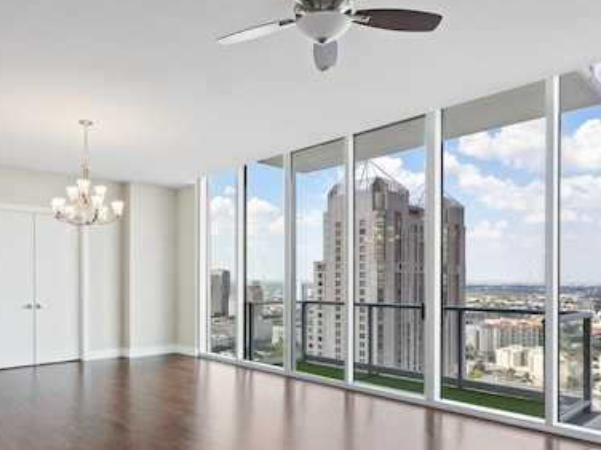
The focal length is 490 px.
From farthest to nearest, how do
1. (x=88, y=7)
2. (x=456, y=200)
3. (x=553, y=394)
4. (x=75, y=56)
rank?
(x=456, y=200), (x=553, y=394), (x=75, y=56), (x=88, y=7)

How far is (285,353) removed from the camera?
254 inches

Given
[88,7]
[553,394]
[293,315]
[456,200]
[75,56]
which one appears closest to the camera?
[88,7]

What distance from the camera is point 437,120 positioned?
205 inches

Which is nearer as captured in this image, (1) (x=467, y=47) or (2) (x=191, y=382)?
(1) (x=467, y=47)

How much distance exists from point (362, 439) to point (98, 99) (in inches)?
145

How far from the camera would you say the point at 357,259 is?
5.90m

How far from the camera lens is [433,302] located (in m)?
5.09

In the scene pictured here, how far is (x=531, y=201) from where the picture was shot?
466 centimetres

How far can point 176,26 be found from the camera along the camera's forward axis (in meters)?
3.16

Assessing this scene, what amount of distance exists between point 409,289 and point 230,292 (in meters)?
3.01

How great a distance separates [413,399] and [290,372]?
181cm

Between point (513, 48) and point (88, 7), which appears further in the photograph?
point (513, 48)

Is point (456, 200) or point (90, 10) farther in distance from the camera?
point (456, 200)

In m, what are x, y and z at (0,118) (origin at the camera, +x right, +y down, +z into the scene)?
(-2.97, -1.05, 4.63)

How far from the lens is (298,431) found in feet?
13.3

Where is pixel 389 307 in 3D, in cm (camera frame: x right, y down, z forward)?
(101, 98, 578)

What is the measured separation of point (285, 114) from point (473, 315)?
9.11ft

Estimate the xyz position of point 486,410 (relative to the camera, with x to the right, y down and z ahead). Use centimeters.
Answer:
(171, 175, 463)

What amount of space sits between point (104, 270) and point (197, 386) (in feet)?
9.79

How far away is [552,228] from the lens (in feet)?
14.4

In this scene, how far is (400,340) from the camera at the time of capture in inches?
225

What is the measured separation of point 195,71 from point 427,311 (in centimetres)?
321
